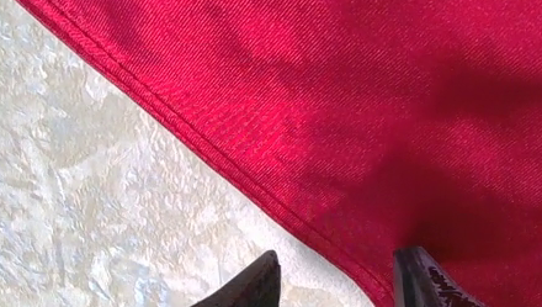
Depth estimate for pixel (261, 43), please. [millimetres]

Its depth is about 134 mm.

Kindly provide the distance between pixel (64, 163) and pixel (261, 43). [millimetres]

Around 80 mm.

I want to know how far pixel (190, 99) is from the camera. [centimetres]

Depth: 14.8 cm.

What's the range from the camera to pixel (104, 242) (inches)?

It's 7.4 in away.

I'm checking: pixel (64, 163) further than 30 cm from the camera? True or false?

false

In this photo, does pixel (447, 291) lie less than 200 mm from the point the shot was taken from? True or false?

true

